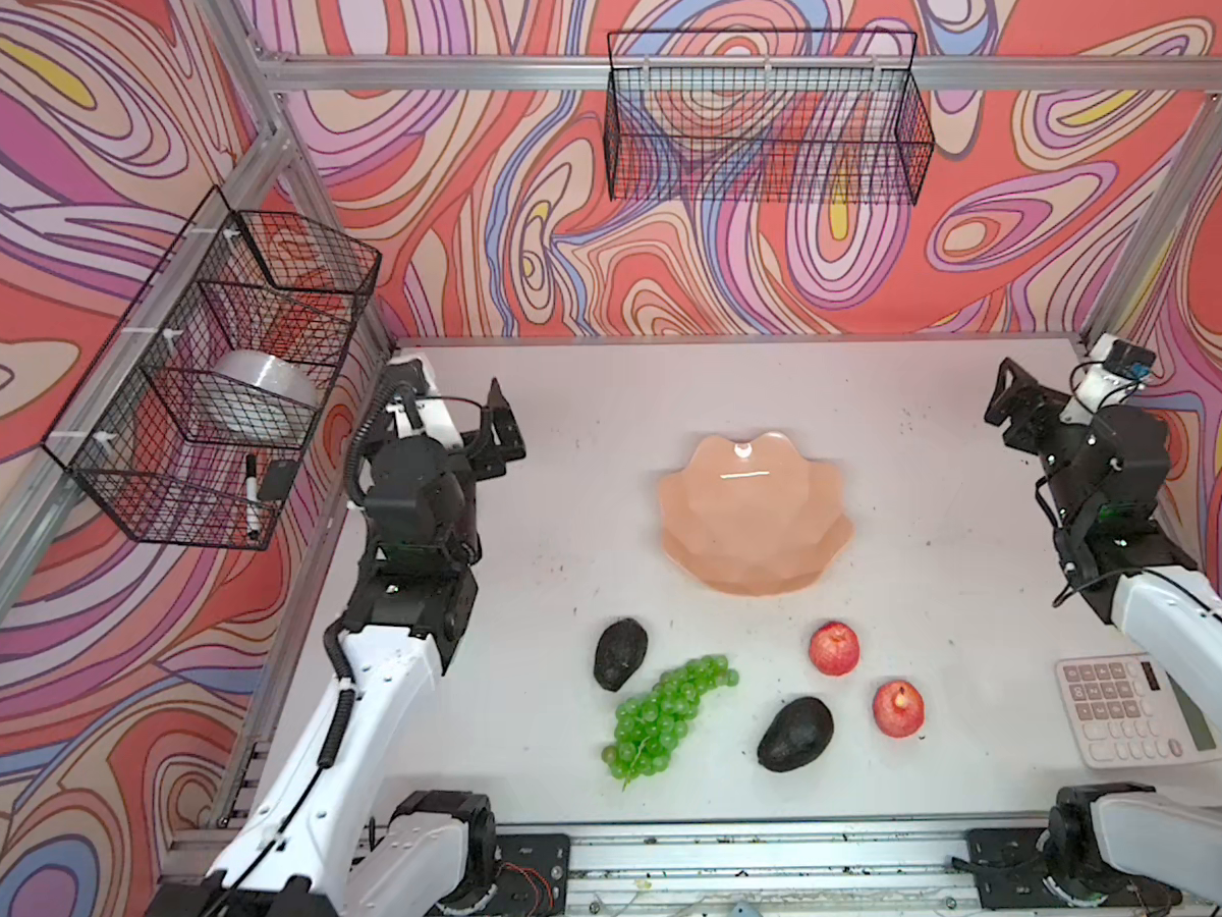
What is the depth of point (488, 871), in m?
0.68
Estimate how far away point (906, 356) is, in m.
1.23
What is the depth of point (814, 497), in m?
1.02
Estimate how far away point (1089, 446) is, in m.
0.64
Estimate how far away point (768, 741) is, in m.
0.80
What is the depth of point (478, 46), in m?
0.92
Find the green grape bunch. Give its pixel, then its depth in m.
(649, 725), 0.798 m
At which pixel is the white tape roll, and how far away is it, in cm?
(248, 395), 70.9 cm
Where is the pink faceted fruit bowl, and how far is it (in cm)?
(760, 516), 100.5 cm
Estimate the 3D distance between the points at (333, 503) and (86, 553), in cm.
41.3
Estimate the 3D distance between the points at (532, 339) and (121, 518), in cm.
68.3
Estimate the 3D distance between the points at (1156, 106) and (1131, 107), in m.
0.03
